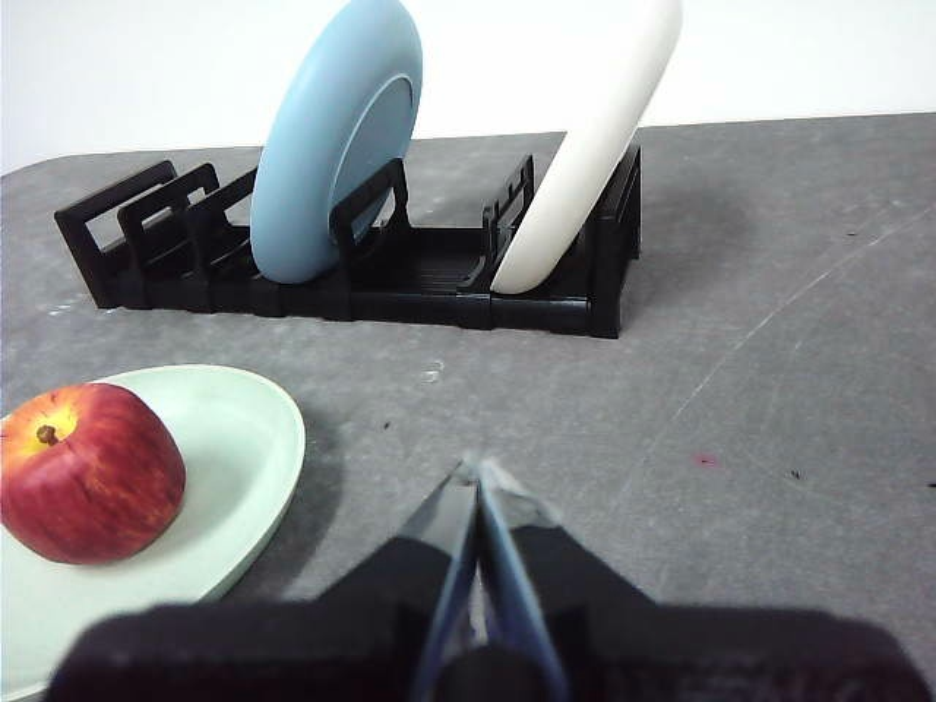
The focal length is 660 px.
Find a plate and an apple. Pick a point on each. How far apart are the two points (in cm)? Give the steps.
Plate: at (231, 420), depth ≈ 35.9 cm
Apple: at (92, 481), depth ≈ 25.4 cm
Difference across the image ≈ 1.8 cm
Depth difference = 35.9 - 25.4 = 10.5 cm
Straight-line distance = √(difference across the image² + depth difference²) = √(1.8² + 10.5²) = 10.7 cm
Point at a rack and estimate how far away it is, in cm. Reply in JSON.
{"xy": [180, 256], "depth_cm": 53.2}
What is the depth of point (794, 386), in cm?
33.3
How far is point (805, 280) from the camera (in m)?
0.418
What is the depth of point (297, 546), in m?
0.289
